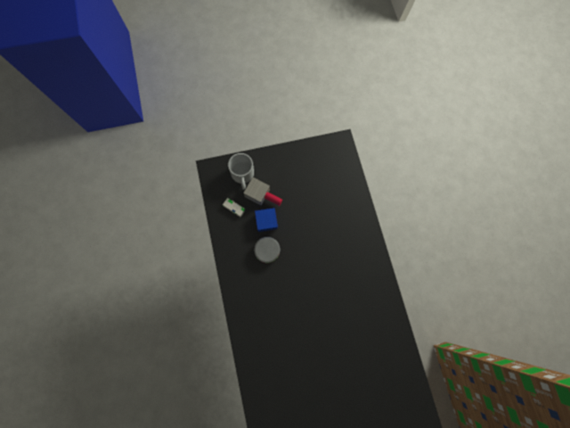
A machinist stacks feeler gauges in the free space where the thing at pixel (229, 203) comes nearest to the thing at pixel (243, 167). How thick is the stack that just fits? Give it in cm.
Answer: 5.4 cm
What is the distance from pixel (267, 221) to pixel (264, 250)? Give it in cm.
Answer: 9.6 cm
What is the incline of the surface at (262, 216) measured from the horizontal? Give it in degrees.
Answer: 0°
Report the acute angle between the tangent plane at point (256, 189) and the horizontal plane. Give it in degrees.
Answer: 0°
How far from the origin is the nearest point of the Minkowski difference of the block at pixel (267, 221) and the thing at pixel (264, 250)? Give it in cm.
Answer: 2.7 cm
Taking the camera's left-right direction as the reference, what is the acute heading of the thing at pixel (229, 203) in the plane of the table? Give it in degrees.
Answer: 32°
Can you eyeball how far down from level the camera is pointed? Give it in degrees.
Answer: 76°
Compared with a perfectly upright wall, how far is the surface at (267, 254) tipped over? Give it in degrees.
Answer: 90°
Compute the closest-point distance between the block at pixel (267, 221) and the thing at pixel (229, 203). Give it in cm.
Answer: 3.8 cm
